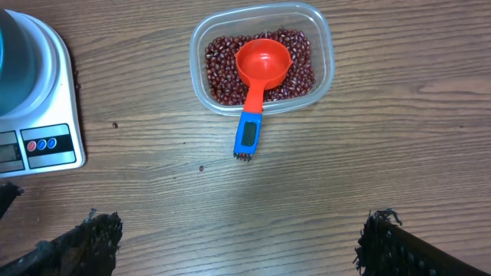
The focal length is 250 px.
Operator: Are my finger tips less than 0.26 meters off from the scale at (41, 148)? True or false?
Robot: False
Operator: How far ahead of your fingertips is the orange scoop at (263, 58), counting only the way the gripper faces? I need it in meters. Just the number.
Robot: 0.255
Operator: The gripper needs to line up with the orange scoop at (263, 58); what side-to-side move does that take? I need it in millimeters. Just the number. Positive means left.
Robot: -24
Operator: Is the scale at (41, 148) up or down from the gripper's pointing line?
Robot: down
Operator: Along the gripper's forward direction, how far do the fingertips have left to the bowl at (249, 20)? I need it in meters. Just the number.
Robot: 0.247
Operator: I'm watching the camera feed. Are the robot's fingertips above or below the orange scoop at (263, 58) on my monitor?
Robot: Below
